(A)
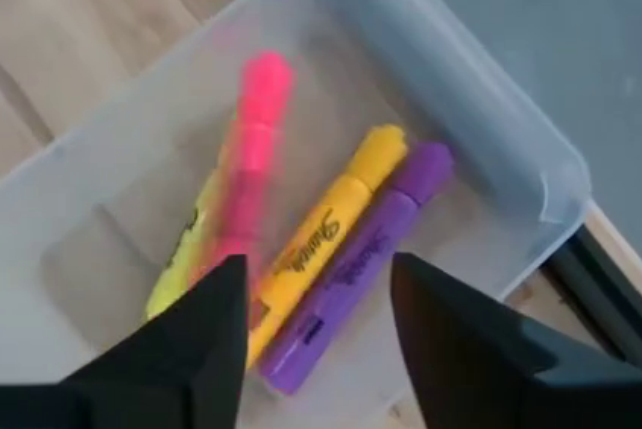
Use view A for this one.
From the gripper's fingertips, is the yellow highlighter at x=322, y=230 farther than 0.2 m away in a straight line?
no
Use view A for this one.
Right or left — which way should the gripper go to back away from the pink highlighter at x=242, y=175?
right
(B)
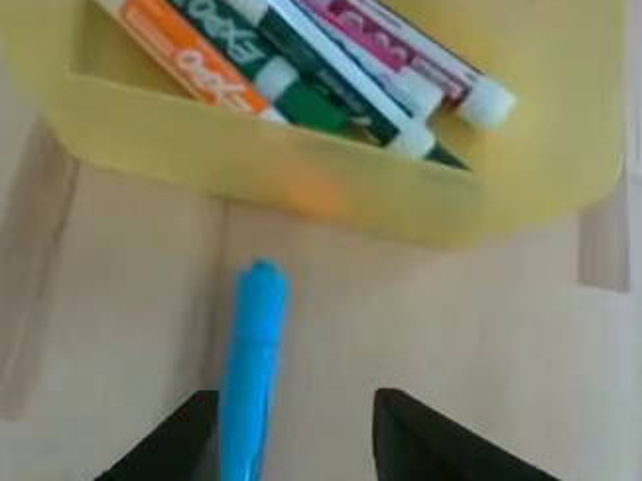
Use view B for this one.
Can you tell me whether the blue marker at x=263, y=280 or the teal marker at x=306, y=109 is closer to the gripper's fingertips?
blue marker
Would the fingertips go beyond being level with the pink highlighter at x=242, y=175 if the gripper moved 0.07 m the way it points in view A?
no
